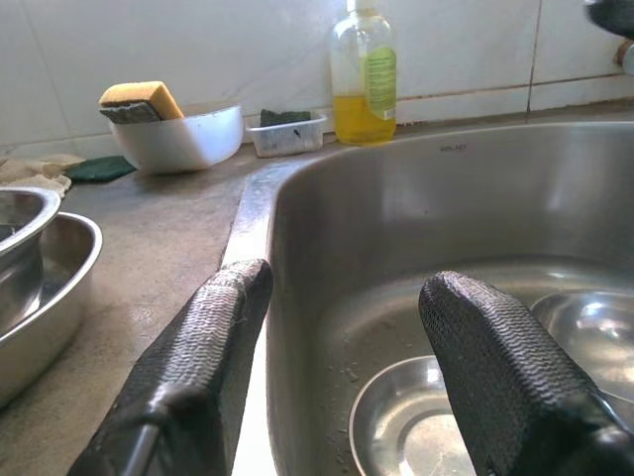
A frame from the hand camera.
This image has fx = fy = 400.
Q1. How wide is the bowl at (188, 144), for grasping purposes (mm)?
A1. ~53 mm

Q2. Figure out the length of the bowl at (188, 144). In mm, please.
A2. ~118 mm

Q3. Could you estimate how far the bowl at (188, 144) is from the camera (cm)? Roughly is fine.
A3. ~38 cm

